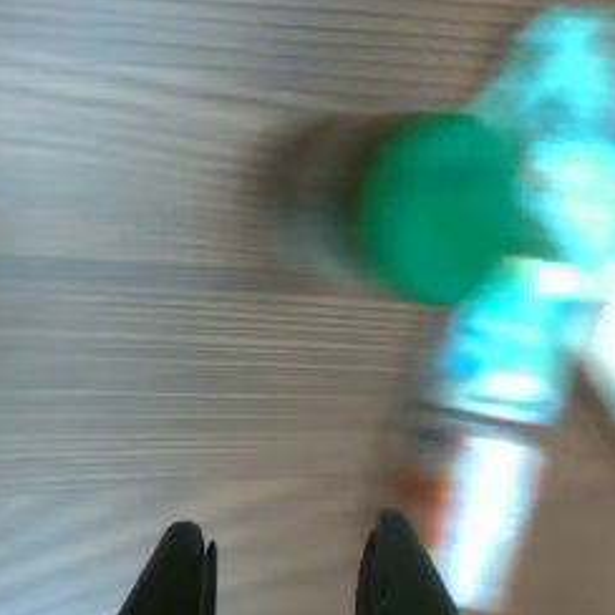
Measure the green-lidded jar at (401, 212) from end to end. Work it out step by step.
Actual size ≈ 8.5 cm
Opposite edges: (287, 222), (518, 203)
Apparent size = sqrt((518 - 287)^2 + (222 - 203)^2) = 232 px
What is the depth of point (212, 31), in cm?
31.2
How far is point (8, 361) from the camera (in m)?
0.299
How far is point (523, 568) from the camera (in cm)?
43.0
